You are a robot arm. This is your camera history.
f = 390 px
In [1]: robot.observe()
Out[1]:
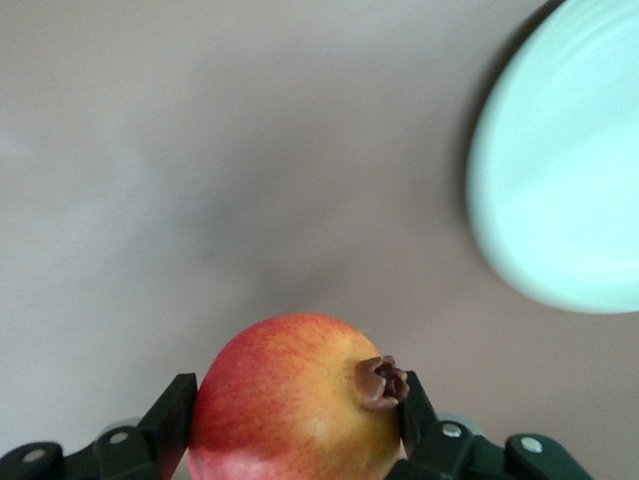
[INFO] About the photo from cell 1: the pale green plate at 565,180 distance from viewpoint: 9.9 inches
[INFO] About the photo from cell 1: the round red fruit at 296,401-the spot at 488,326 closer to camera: the round red fruit at 296,401
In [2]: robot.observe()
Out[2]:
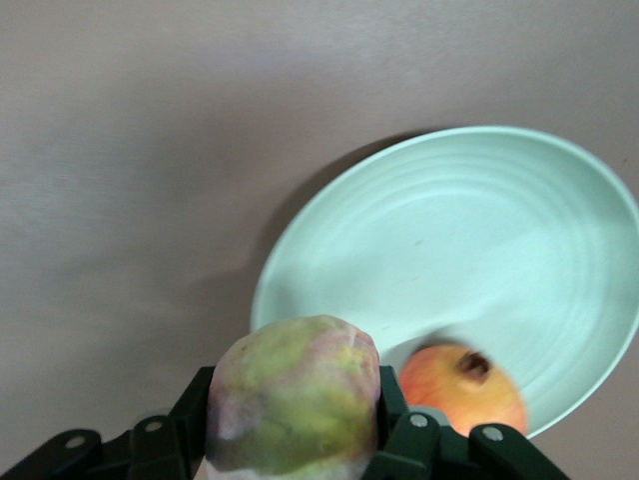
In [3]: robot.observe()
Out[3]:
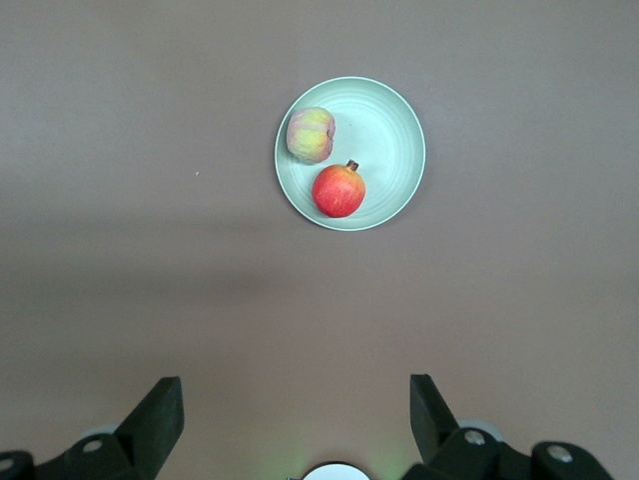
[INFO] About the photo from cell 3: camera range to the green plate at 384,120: 23.0 inches
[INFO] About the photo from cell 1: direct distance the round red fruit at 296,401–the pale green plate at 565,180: 9.2 inches
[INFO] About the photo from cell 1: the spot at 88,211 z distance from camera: 11.5 inches
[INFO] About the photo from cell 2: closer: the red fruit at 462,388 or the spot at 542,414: the red fruit at 462,388
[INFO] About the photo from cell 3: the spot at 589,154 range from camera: 23.6 inches
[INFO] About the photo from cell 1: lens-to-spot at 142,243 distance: 11.9 inches
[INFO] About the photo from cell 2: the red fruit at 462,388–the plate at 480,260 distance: 2.9 inches
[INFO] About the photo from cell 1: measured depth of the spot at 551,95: 9.1 inches
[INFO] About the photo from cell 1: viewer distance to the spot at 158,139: 10.4 inches
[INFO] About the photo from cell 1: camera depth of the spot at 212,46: 9.3 inches
